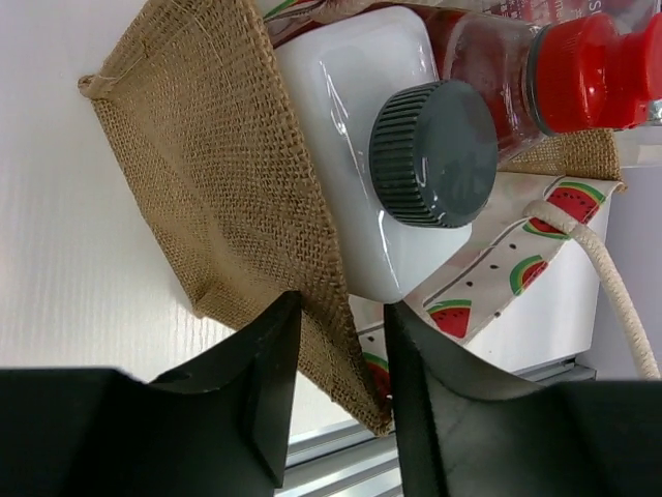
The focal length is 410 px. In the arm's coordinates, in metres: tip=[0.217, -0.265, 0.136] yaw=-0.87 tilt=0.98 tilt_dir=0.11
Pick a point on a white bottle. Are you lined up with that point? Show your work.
White bottle: at (341, 136)
Spot straight below the gripper: (212, 265)
Error right in the image ≈ -0.029 m (measured parallel to the ground, though from here the point appears right of the landing spot)
Error up in the image ≈ 0.051 m
Image right, in the arm's axes = (cos(yaw), sin(yaw)) = (cos(-0.87), sin(-0.87)) = (0.645, -0.764)
Image up, in the arm's axes = (-sin(yaw), cos(yaw)) = (0.764, 0.645)
Move = error right * image right + error up * image up = -0.029 * (0.645, -0.764) + 0.051 * (0.764, 0.645) = (0.020, 0.055) m
Goal = tip + move = (0.217, -0.265) + (0.020, 0.055) = (0.237, -0.210) m
Distance to move = sqrt(0.020^2 + 0.055^2) = 0.059 m
Lined up (within 0.02 m)? 0.059 >= 0.02, so no
